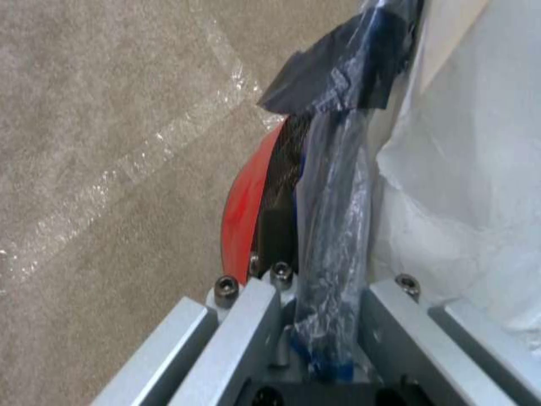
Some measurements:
camera-to-spot at pixel [222, 175] distance:
0.500 meters
the spot at pixel [162, 267] distance to camera:
0.412 meters
distance between the spot at pixel [42, 129] and the spot at pixel [222, 175]:
0.274 meters
distance camera to the spot at pixel [145, 21]:
0.541 meters
greater camera distance (the spot at pixel [125, 48], the spot at pixel [42, 129]):
The spot at pixel [125, 48]
the spot at pixel [199, 199] depth estimate:
0.471 meters
distance from camera to the spot at pixel [145, 178]:
0.443 meters
